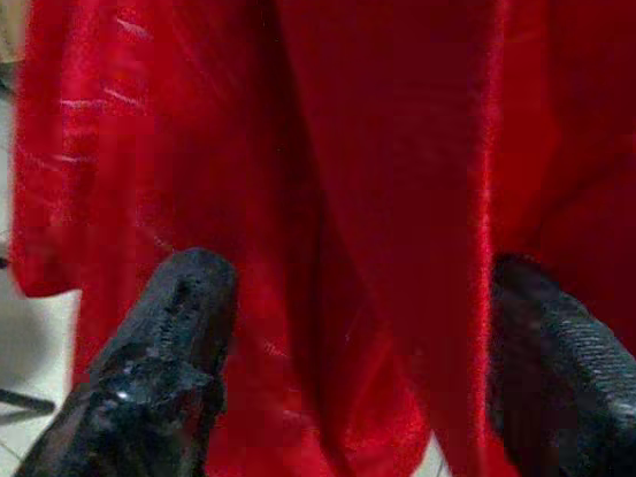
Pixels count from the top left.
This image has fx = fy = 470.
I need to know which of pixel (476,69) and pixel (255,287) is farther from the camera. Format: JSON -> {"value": "pixel (255,287)"}
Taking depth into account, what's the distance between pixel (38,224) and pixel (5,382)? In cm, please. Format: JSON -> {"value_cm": 83.3}
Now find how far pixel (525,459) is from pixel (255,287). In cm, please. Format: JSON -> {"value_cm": 7.4}
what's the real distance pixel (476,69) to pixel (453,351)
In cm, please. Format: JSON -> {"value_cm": 4.2}
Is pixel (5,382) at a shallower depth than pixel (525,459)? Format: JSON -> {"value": false}
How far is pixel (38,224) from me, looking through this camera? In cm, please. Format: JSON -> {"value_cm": 17.4}
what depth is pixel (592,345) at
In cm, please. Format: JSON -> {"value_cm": 6.4}
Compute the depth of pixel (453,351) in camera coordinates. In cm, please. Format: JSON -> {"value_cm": 7.3}
